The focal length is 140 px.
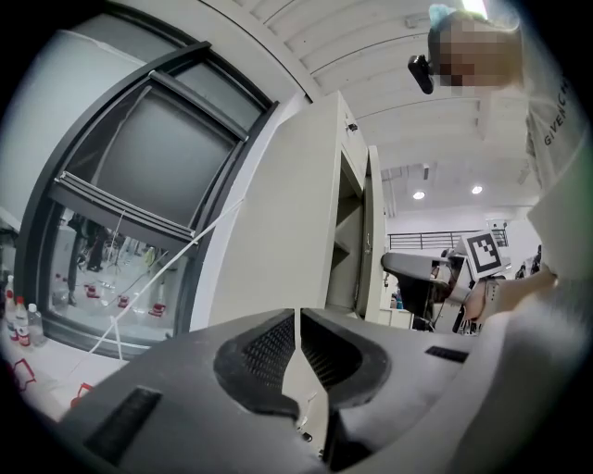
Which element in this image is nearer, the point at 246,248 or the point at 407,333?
the point at 407,333

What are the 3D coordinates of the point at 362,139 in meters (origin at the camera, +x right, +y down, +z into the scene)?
(0.375, -0.560, 0.658)

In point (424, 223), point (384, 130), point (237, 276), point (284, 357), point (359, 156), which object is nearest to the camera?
point (284, 357)

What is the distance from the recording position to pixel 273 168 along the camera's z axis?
49.3 centimetres

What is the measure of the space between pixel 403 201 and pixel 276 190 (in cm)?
728.3

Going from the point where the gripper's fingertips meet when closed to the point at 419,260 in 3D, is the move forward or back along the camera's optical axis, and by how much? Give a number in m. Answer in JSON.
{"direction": "forward", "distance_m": 0.055}

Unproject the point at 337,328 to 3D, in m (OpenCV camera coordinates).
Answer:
(0.024, 0.054, 0.073)

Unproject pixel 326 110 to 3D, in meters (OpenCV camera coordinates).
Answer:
(0.117, -0.501, 0.433)

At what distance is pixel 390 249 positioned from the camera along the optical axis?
6.06m

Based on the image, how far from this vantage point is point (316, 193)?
0.30 metres

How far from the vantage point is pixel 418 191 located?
4566 mm

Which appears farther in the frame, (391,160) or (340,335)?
(391,160)

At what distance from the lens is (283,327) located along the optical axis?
8.8cm

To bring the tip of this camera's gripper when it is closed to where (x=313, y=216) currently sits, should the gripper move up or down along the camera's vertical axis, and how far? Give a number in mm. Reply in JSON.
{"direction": "up", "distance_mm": 97}

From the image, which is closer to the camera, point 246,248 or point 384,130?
point 246,248

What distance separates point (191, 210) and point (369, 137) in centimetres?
219.3

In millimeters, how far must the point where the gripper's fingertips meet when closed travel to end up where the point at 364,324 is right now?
50

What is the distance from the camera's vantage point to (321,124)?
0.41 metres

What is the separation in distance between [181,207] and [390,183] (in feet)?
20.57

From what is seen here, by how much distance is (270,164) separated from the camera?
1.754 feet

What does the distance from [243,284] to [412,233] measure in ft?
25.09

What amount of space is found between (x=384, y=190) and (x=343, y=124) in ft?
19.99

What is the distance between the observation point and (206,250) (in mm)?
666

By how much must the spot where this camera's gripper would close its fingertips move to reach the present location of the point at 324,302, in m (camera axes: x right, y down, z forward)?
(0.041, 0.060, 0.120)

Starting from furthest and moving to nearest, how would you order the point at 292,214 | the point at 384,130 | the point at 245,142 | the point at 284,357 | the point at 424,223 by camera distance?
the point at 424,223, the point at 384,130, the point at 245,142, the point at 292,214, the point at 284,357

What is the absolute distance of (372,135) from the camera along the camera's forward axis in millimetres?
1500

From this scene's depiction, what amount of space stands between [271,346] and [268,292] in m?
0.23
